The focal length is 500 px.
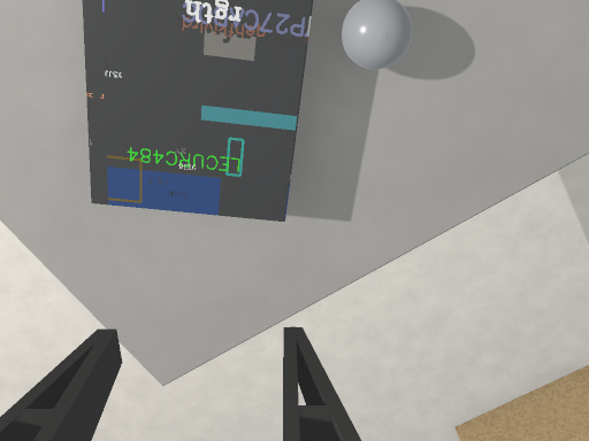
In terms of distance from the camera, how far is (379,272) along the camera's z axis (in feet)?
4.48

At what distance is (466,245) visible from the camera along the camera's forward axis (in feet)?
4.40

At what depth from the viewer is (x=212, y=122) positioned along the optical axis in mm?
312

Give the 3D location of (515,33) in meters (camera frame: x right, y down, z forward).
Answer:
(0.147, -0.124, 0.331)

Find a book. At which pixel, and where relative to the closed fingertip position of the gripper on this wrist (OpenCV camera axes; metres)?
(194, 103), offset (-0.039, -0.101, 0.188)

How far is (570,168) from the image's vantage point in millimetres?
1260

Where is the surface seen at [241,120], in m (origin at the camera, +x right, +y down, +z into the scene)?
(-0.033, -0.063, 0.312)

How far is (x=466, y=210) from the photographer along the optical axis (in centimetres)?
38.3

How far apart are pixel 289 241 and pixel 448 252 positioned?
3.437 ft

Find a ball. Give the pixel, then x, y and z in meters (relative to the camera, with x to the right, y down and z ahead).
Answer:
[376,32], at (0.047, -0.108, 0.287)

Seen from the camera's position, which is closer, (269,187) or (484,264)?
(269,187)

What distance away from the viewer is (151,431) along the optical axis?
1.57 meters

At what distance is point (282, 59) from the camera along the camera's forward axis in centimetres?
29.8

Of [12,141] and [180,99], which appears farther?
[12,141]

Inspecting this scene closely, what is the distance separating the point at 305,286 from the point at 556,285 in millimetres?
1241

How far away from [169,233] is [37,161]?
0.344ft

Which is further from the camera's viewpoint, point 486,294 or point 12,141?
point 486,294

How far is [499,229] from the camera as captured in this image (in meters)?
1.32

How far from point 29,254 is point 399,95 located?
1236mm
